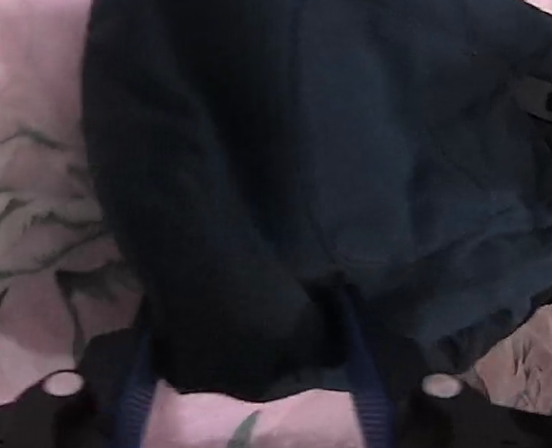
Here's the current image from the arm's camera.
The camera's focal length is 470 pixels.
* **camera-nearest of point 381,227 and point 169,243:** point 169,243
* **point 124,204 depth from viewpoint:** 116 millimeters
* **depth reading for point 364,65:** 139 millimeters
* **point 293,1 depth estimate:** 126 millimeters
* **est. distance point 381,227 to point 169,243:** 62 millimeters
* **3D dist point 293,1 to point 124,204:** 74 millimeters
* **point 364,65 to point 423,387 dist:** 98 millimeters
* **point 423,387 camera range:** 80 millimeters
